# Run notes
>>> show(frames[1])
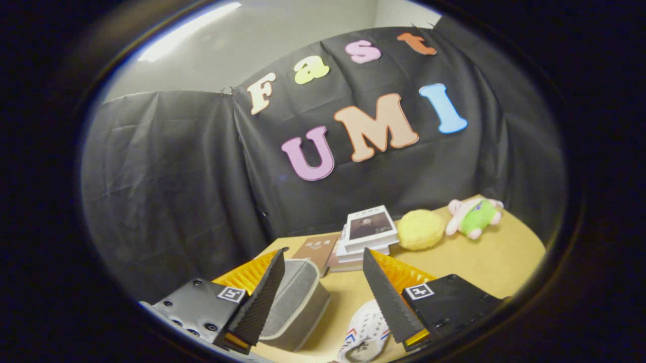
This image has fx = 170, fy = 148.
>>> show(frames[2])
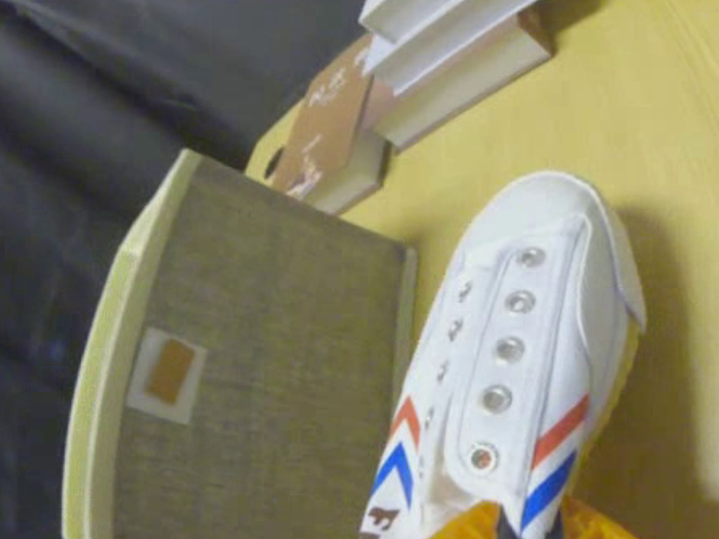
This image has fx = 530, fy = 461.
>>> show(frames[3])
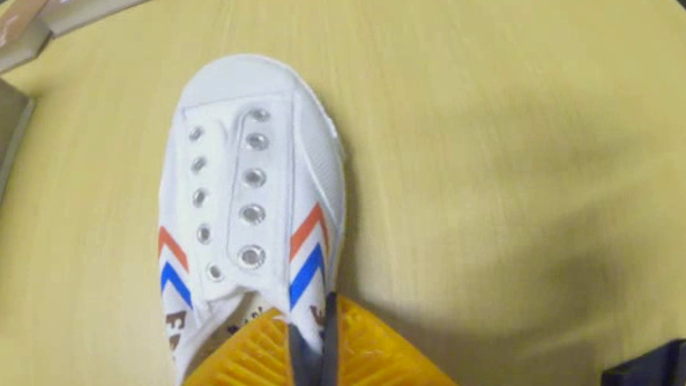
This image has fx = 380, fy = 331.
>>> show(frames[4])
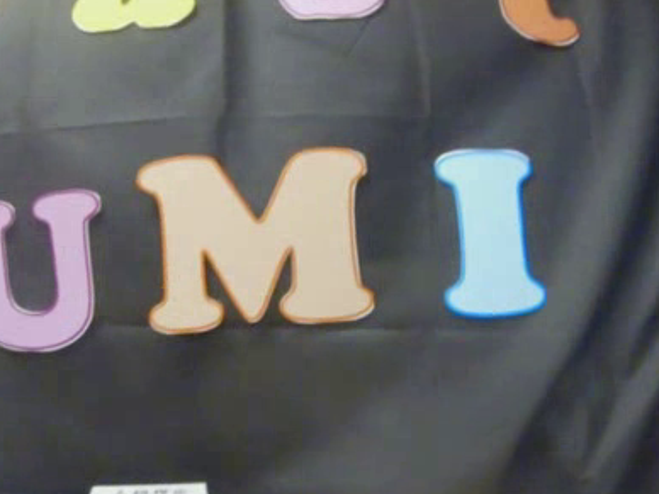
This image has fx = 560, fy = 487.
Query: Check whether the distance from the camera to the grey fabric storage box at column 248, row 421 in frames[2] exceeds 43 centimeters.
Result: No
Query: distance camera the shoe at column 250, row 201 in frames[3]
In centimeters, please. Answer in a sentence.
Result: It's 15.2 centimeters away.
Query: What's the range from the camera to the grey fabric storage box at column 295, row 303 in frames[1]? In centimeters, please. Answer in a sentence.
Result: It's about 23.2 centimeters away.
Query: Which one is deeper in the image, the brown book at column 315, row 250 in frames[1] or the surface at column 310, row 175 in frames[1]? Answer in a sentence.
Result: I'd go with the surface at column 310, row 175 in frames[1].
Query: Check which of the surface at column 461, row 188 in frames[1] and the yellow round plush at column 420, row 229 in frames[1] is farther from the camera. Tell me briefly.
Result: The surface at column 461, row 188 in frames[1].
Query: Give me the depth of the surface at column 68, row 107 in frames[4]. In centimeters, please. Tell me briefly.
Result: About 91.8 centimeters.
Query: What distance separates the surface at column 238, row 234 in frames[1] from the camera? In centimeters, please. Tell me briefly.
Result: 93.6 centimeters or so.
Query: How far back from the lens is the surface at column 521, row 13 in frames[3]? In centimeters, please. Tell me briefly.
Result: 23.5 centimeters or so.
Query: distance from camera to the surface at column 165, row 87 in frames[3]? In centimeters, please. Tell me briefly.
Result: Approximately 26.5 centimeters.
